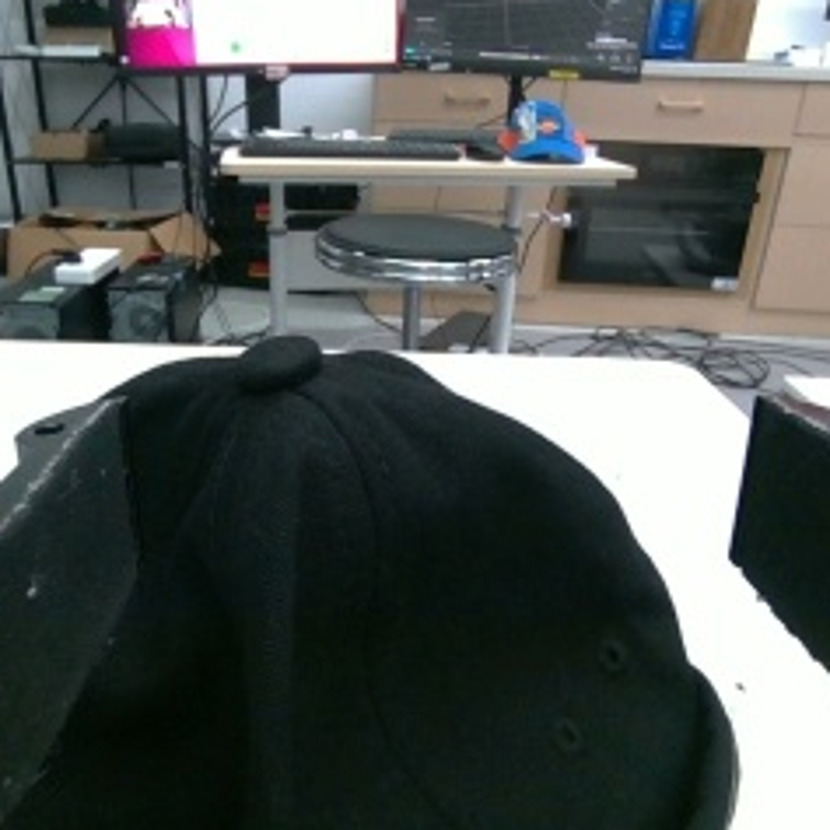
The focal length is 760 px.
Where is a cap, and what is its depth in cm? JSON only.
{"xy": [541, 138], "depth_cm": 158.7}
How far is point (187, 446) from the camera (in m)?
0.137
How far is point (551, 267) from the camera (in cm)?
268.6
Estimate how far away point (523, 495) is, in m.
0.150
